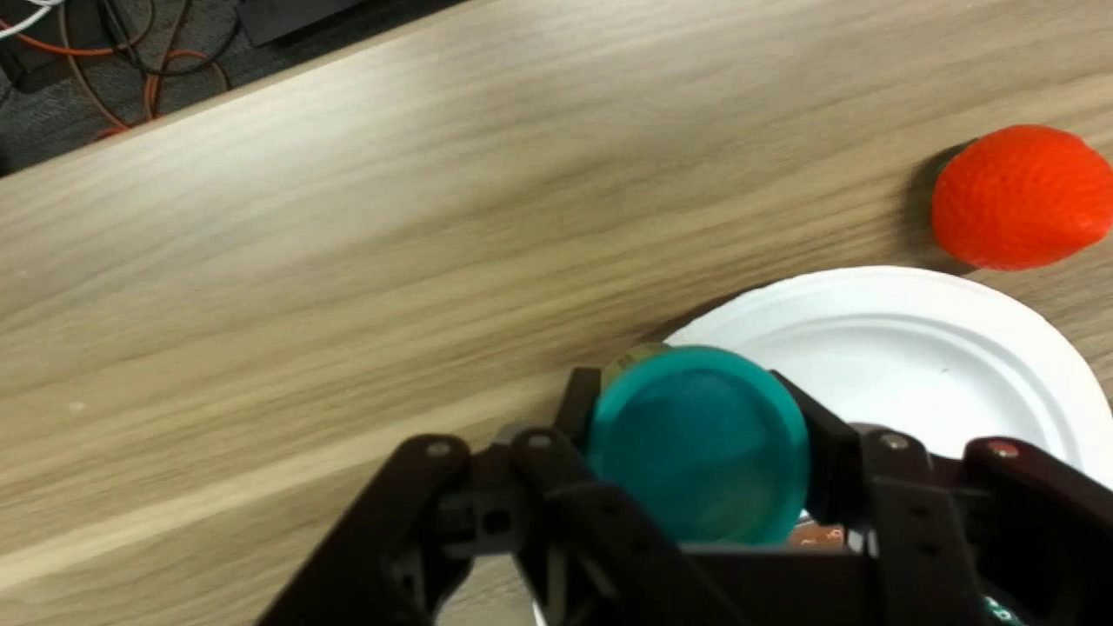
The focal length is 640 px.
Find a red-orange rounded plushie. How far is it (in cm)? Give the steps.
Location: (1022, 198)
Edges: (1021, 124), (1021, 269)
Size in the image = 269 - 124 = 145 px
True size ≈ 4.2 cm
Distance = focal length * true size / size in the image = 640 * 4.2 / 145 = 18.5 cm
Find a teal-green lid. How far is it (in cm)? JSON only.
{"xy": [700, 448], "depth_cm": 14.6}
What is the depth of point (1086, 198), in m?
0.170
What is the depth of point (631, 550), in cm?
8.7
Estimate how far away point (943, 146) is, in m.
0.211
